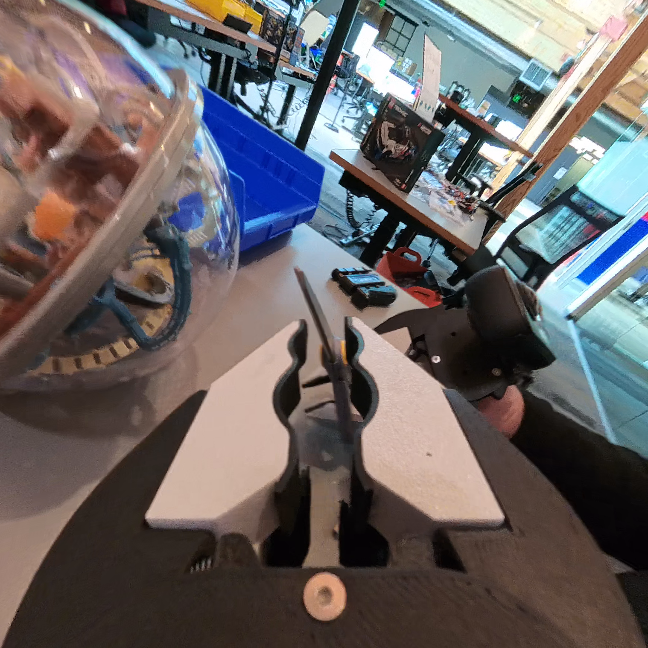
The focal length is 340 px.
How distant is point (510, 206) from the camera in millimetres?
3533

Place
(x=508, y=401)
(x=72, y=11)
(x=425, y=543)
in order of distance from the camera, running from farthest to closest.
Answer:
1. (x=508, y=401)
2. (x=72, y=11)
3. (x=425, y=543)

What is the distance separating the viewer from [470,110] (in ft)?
7.756

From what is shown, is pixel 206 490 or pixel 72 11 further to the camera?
pixel 72 11

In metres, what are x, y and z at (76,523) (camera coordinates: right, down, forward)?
(-0.045, 0.037, 0.060)

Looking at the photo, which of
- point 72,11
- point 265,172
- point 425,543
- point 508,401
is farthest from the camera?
point 265,172

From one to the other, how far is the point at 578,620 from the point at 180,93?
215 mm

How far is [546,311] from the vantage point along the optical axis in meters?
3.638

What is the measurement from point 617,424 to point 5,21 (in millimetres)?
3299

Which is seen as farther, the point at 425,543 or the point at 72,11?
the point at 72,11

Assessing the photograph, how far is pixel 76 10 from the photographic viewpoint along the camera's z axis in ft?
0.527

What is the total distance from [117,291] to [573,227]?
2476mm

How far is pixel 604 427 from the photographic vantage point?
7.515 feet

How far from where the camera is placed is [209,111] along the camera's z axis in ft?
1.855

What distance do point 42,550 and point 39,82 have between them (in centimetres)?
21.2

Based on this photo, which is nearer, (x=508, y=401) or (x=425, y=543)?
(x=425, y=543)

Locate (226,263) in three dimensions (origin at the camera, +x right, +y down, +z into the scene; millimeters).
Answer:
(-60, -36, 217)

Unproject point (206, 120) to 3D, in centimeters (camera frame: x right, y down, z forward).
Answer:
(-18.0, -30.8, 56.9)

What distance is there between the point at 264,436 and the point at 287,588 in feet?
0.114

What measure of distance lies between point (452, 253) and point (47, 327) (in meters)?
1.613

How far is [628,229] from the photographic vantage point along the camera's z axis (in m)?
4.050

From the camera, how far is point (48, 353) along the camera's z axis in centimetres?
15.5

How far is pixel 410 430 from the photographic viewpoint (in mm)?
79
